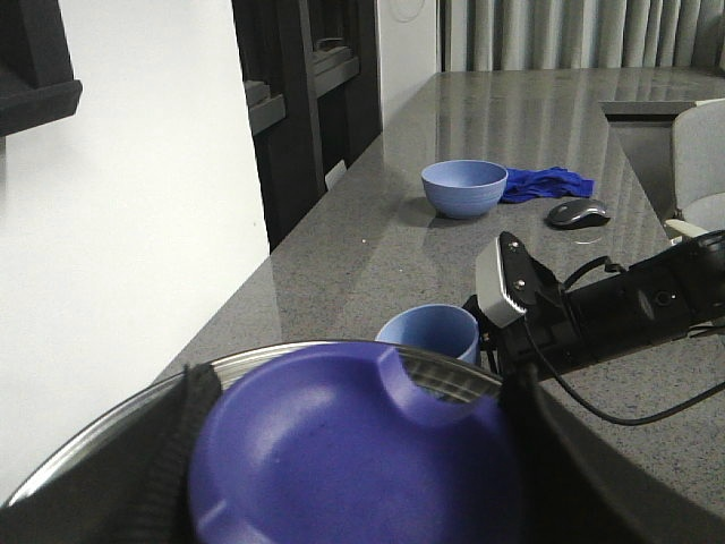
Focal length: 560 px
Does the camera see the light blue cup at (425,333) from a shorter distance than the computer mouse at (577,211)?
Yes.
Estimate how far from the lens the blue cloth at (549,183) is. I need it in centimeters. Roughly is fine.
Looks like 101 cm.
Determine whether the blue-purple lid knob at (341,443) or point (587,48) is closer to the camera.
That would be the blue-purple lid knob at (341,443).
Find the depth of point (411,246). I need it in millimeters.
Around 856 mm.
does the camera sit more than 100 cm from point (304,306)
No.
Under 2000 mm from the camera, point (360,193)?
Yes.
